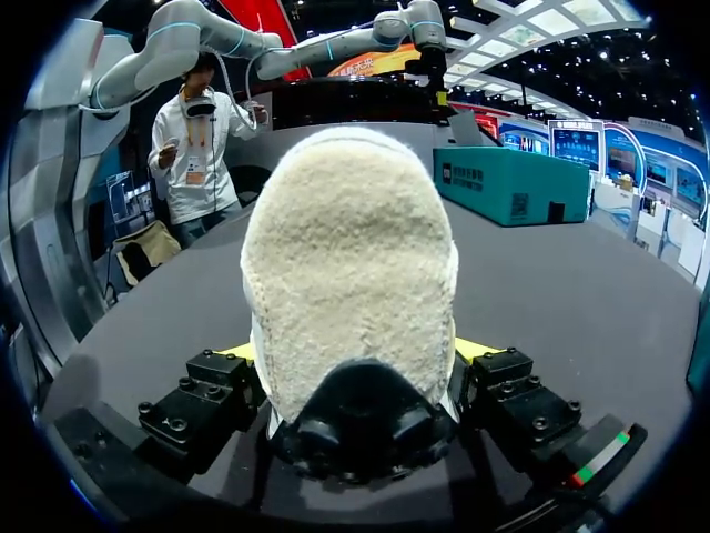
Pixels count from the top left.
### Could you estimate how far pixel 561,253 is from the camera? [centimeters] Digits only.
24.7

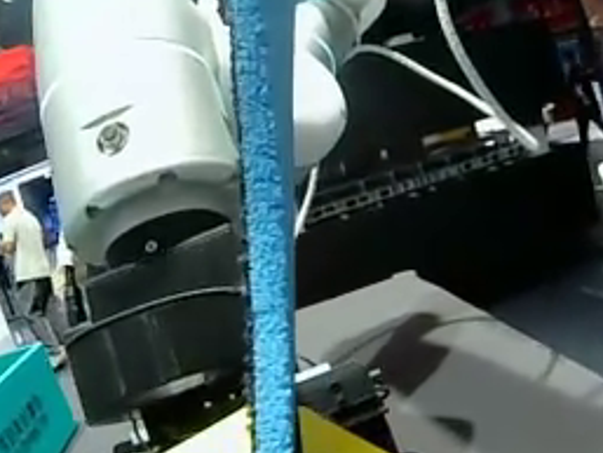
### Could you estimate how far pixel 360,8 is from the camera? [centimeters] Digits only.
58.5

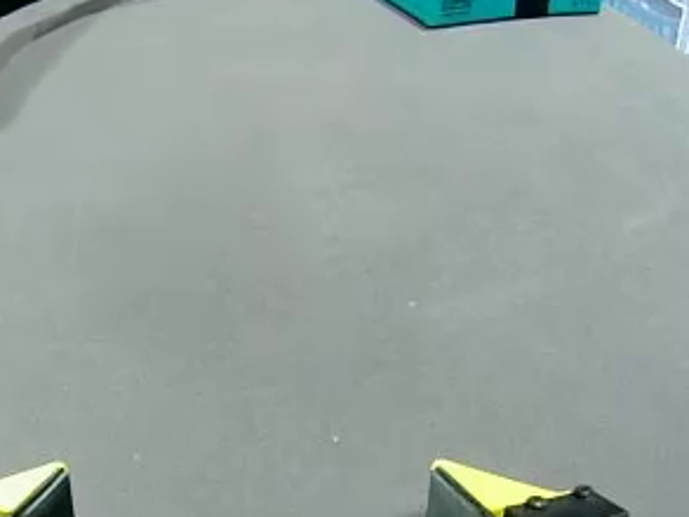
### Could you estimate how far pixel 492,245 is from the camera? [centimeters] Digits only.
30.2

